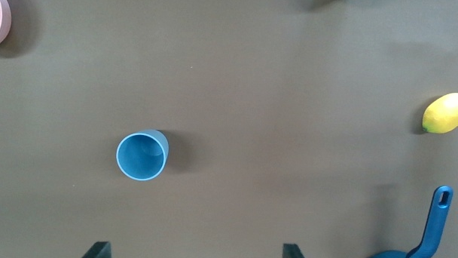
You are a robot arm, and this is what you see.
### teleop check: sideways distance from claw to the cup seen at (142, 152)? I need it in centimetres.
13.0 cm to the left

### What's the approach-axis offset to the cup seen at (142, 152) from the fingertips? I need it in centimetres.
39.5 cm

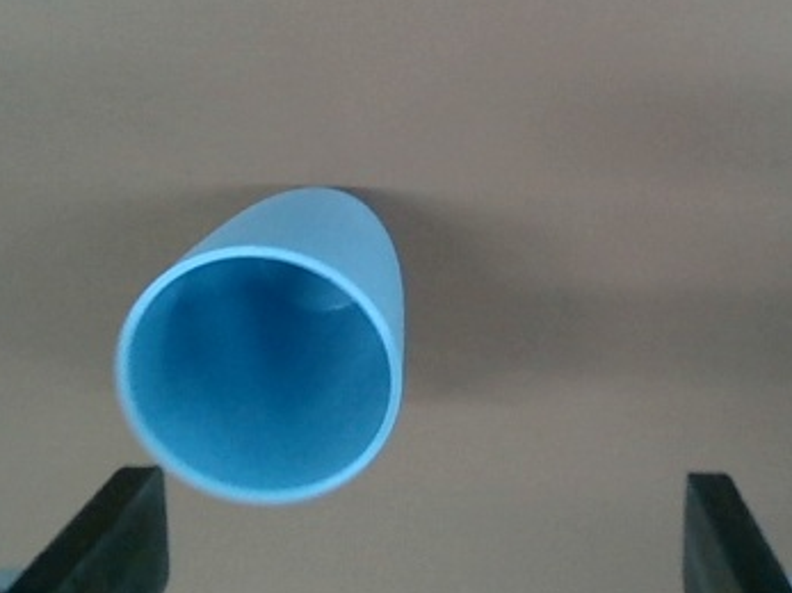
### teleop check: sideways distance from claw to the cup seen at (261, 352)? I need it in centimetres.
6.9 cm to the left

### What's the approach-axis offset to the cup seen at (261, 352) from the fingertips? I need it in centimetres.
14.5 cm

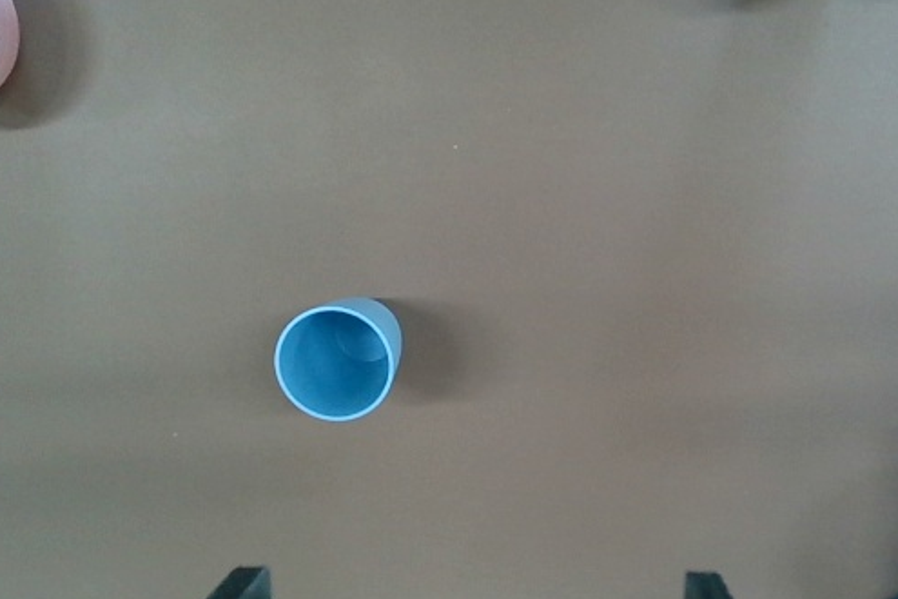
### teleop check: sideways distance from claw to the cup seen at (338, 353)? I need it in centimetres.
13.7 cm to the left

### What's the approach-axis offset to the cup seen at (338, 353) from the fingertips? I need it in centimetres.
39.2 cm

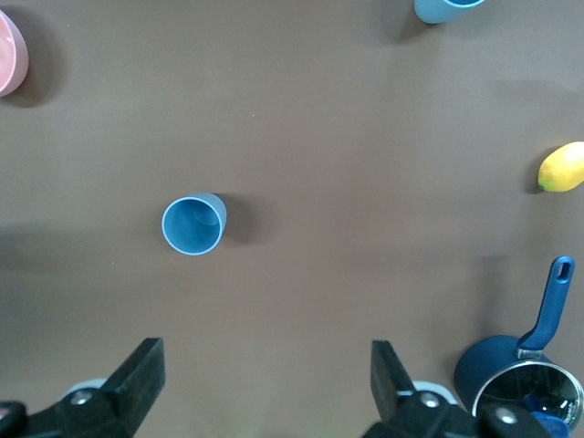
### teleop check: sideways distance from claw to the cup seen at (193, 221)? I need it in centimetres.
14.1 cm to the left

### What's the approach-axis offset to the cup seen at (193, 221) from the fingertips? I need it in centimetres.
38.8 cm

